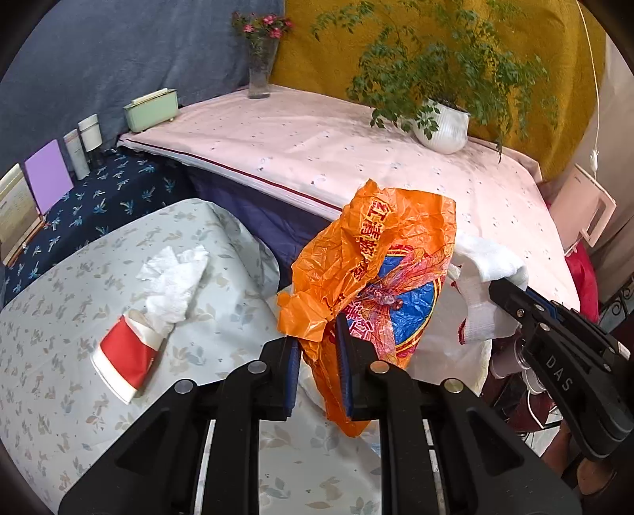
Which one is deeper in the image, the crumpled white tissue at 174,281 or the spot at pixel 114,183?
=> The spot at pixel 114,183.
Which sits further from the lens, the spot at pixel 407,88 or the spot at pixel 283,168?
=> The spot at pixel 407,88.
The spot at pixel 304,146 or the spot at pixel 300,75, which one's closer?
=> The spot at pixel 304,146.
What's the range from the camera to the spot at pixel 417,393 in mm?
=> About 62 millimetres.
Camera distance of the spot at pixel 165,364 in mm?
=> About 201 millimetres.
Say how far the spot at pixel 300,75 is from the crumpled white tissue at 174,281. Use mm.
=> About 1046 millimetres.
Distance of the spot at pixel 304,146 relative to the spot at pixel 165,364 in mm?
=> About 463 millimetres.
